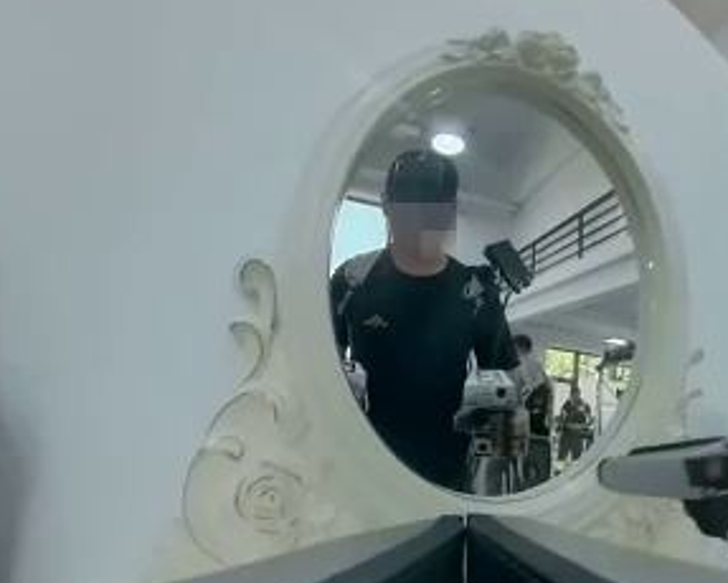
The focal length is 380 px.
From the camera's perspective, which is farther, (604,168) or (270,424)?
(604,168)

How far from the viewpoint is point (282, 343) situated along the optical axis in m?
0.38

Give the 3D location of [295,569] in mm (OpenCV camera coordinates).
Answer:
(-18, 60, 74)

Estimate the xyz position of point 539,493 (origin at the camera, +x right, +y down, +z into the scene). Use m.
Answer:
(0.203, 0.248, 0.390)

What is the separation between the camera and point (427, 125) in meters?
0.49

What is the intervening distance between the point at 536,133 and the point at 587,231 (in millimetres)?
170

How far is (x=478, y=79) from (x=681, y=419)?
1.894 ft

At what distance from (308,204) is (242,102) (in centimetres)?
15.4

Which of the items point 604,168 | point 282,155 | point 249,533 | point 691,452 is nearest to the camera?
point 691,452

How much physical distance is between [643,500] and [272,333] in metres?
0.51

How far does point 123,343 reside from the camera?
381 millimetres

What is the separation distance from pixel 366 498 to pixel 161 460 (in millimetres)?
206

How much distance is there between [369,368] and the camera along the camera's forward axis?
411mm

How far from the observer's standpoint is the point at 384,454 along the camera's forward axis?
37.8 centimetres

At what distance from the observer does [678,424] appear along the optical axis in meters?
0.40

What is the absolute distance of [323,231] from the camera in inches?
16.04

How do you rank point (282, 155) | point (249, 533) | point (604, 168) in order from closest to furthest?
point (249, 533)
point (282, 155)
point (604, 168)

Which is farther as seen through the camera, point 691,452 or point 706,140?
point 706,140

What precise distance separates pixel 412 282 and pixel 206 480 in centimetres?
30.1

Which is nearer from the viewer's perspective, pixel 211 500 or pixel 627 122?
pixel 211 500

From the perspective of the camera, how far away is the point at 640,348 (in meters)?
0.45

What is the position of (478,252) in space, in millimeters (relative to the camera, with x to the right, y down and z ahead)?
(143, -52, 471)

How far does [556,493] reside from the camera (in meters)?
0.38
